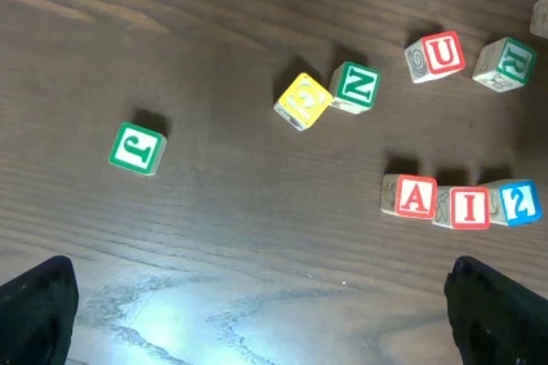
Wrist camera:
* **the green-faced wooden cube at <139, 146> ahead of fingertips along the gripper's pointing direction:** 18.6 centimeters
* **lateral correction for the green-faced wooden cube at <139, 146>:** 8.1 centimeters to the left
